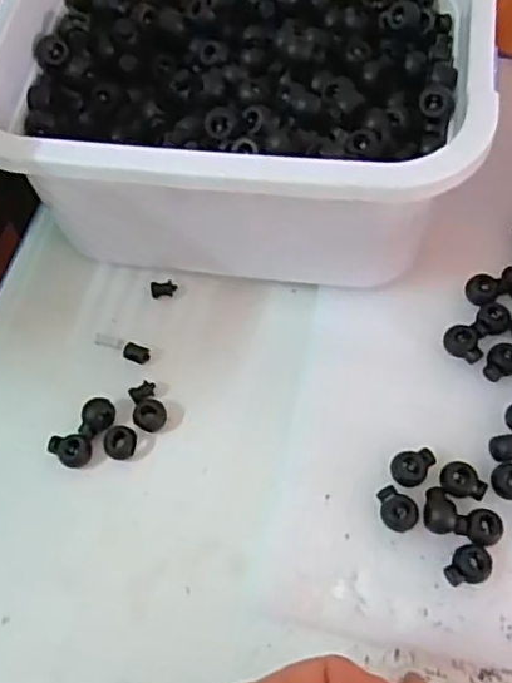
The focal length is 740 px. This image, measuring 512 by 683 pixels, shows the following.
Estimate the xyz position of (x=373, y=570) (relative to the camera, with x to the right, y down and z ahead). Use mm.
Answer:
(57, 111, 357)

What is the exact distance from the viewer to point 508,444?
0.369 metres

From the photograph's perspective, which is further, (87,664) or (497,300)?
(497,300)

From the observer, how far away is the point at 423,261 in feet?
1.401

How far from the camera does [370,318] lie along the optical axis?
417 millimetres

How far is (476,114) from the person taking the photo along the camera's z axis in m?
0.326

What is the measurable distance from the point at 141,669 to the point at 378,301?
22.9 centimetres

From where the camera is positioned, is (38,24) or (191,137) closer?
(191,137)

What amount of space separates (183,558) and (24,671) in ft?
0.297

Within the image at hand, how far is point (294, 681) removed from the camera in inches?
10.82

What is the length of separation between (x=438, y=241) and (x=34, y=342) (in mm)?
240

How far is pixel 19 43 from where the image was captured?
0.392 meters

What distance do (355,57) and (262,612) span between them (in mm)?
291

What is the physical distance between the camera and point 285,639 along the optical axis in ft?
1.144

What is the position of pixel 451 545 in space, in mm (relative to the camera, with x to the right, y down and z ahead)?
(94, 98, 356)

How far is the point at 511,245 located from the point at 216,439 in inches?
8.00

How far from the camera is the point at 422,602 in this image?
35.0 cm

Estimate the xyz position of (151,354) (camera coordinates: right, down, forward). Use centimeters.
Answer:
(-5.9, 0.7, 41.8)

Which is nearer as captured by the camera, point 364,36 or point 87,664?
point 87,664

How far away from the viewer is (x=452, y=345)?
15.85 inches
